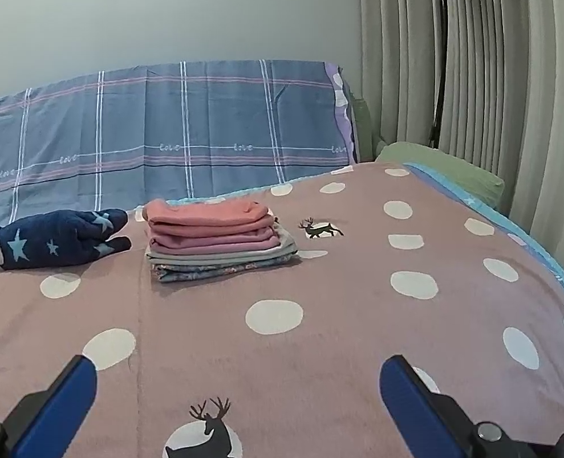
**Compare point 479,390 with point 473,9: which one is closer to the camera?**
point 479,390

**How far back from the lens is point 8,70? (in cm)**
98.5

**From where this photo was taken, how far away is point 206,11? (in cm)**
122.4

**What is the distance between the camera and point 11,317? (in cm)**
35.5

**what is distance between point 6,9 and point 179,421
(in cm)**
163.6

